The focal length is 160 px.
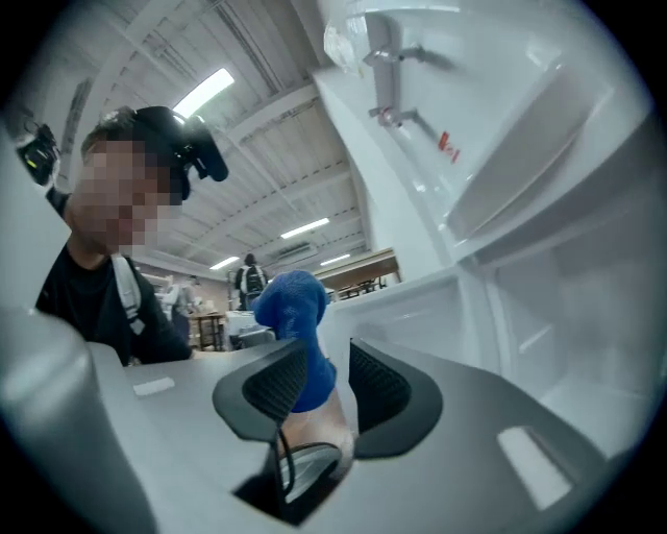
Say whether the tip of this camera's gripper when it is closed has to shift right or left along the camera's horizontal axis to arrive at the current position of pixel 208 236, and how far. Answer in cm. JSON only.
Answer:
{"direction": "left", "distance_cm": 283.8}

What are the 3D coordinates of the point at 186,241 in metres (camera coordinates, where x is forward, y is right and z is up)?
(2.998, -3.501, 0.539)

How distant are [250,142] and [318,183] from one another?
131.1cm

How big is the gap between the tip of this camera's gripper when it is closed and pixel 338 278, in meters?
1.410

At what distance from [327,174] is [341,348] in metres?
2.964

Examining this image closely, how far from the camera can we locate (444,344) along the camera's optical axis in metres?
0.245

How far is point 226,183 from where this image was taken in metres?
2.254

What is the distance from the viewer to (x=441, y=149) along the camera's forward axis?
7.35 inches

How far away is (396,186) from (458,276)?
408 mm

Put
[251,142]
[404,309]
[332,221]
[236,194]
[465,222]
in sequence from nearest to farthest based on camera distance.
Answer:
1. [465,222]
2. [404,309]
3. [251,142]
4. [236,194]
5. [332,221]

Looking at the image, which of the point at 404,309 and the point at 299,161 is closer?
the point at 404,309

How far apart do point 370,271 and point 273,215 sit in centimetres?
268.8

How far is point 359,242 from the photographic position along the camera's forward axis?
14.641 ft

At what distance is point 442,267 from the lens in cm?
36.7

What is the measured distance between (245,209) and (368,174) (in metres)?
2.967

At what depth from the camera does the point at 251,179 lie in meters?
2.397

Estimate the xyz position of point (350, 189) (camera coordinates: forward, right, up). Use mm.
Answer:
(3191, 404, 1594)

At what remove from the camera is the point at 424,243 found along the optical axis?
435 mm

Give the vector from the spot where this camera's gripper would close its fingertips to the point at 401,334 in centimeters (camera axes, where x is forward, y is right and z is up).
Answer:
(17.7, 14.5, -8.6)

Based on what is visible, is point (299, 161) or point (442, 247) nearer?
point (442, 247)

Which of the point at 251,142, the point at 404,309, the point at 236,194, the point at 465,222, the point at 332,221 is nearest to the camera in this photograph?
the point at 465,222

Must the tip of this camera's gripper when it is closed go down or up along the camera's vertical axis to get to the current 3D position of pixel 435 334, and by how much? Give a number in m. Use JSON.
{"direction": "down", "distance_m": 0.081}

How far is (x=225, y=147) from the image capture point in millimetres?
1507

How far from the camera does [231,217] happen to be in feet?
9.882

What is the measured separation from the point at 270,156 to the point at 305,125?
74.5 centimetres

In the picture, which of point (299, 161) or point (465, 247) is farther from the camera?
point (299, 161)

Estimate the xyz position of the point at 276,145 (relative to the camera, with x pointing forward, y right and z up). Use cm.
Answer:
(200.8, -83.5, 179.7)
